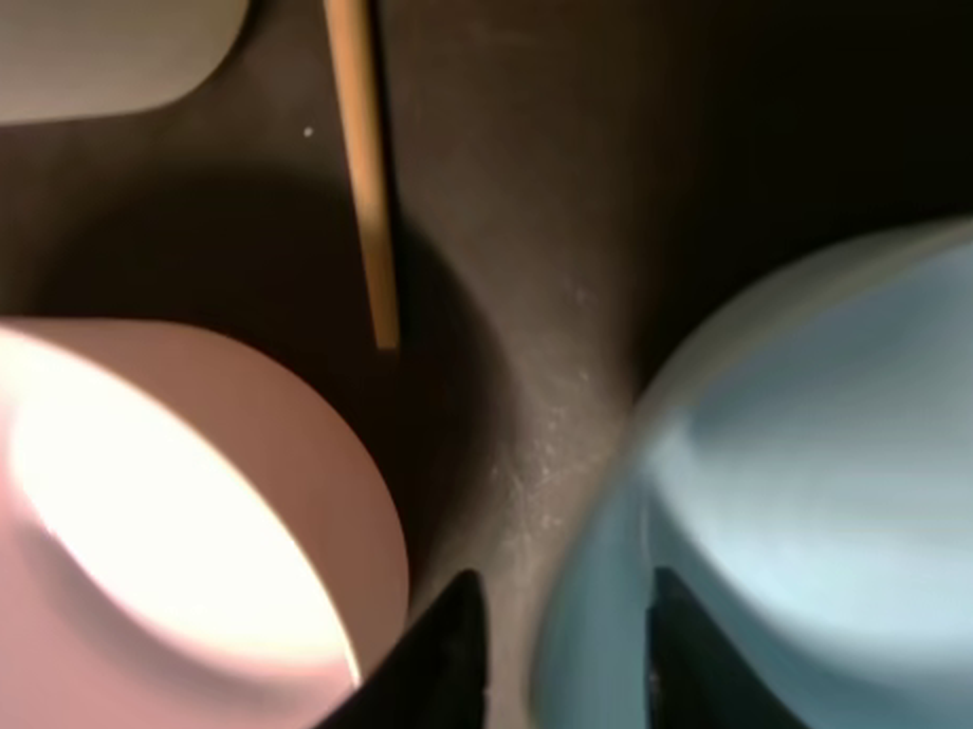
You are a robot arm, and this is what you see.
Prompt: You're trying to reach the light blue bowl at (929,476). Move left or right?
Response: Right.

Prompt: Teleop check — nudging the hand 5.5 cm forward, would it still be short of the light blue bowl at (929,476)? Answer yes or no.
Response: No.

